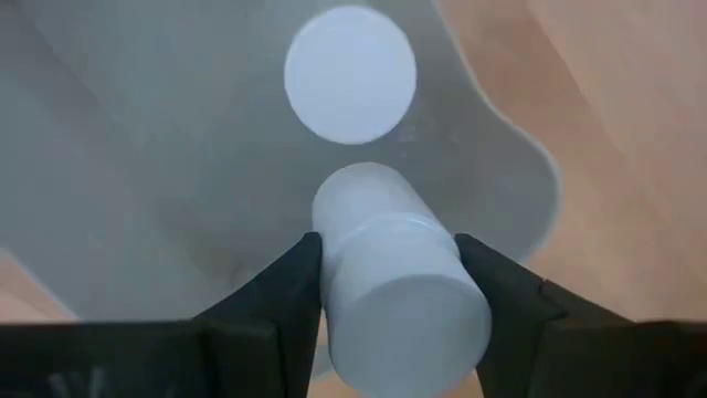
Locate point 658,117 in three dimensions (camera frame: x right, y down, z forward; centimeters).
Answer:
(16.0, -4.3, 18.6)

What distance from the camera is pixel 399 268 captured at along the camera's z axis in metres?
0.069

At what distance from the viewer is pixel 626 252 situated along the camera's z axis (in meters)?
0.205

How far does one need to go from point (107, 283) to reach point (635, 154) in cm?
28.5

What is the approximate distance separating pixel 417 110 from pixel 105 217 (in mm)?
160

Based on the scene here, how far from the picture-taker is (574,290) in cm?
20.8

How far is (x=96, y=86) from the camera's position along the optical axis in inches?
6.23

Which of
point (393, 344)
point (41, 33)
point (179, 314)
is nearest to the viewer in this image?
point (393, 344)

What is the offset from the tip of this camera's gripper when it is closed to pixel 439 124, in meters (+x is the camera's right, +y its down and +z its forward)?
(0.032, -0.055, 0.067)

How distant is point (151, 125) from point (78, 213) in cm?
5.8

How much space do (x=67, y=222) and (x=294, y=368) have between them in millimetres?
160

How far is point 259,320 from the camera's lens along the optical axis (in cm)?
6.1

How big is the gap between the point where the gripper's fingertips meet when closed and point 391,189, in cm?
2.2

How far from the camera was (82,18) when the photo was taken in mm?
151

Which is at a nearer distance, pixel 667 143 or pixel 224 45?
pixel 224 45

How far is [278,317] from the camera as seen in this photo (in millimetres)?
65

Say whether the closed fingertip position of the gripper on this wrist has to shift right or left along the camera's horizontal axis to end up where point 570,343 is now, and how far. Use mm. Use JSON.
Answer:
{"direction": "right", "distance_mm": 22}

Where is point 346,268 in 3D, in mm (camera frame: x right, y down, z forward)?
(-2, 15, 79)

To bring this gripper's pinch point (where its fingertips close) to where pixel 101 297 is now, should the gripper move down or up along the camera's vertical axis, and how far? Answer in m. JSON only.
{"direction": "down", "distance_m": 0.032}

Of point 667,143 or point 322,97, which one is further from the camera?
point 667,143

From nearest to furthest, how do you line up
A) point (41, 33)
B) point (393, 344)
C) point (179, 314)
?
point (393, 344) → point (41, 33) → point (179, 314)

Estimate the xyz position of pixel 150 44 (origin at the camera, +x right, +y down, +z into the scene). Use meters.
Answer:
(-0.089, -0.068, 0.156)

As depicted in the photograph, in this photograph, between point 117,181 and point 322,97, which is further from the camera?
point 117,181

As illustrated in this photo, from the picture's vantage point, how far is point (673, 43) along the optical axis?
17.7 cm

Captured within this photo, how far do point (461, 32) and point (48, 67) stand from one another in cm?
18.5

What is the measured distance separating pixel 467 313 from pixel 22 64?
0.664 feet

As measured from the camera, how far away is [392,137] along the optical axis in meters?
0.176
